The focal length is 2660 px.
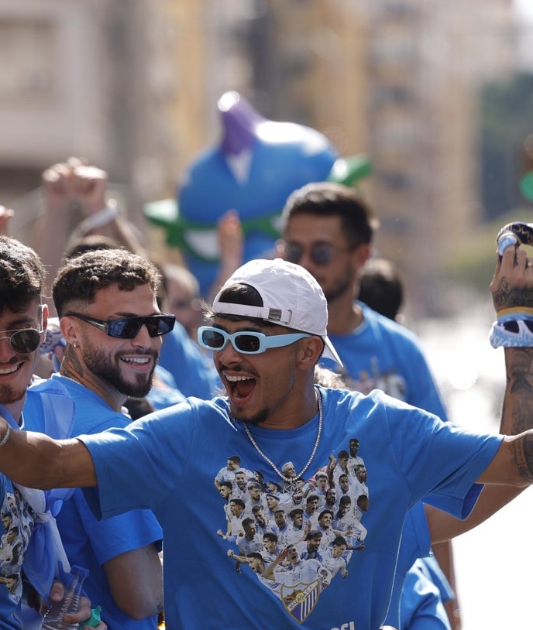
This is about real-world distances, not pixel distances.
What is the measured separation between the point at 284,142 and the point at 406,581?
32.9 feet

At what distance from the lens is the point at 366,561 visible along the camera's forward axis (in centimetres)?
684

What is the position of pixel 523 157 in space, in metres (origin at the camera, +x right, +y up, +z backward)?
(2.69, 1.65, -27.94)

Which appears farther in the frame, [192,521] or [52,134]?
[52,134]

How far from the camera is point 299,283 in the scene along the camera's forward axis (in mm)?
7102

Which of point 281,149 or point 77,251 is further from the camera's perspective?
point 281,149

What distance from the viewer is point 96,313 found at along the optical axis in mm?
8023

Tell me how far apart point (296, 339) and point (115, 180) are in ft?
233

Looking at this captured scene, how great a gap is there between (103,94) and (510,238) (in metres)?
70.9

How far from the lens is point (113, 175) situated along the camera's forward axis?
77999 millimetres

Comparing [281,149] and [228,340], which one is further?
[281,149]

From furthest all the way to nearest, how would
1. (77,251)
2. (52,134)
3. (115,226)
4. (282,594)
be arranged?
(52,134) → (115,226) → (77,251) → (282,594)

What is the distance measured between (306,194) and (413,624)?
3772 millimetres

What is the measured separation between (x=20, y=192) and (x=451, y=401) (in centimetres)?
3701

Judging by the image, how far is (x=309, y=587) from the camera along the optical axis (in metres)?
6.70

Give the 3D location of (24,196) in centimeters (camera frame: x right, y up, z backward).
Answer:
(-671, 329, -7381)

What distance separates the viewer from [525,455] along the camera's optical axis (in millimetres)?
6727

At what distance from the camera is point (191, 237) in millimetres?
18531

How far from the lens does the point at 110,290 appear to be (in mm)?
8039

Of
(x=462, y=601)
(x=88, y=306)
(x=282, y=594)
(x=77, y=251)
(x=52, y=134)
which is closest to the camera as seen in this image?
(x=282, y=594)

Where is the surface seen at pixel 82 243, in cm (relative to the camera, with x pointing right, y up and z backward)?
(-73, 28, -1055)

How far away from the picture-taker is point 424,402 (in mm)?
10860

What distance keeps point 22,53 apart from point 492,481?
226 feet
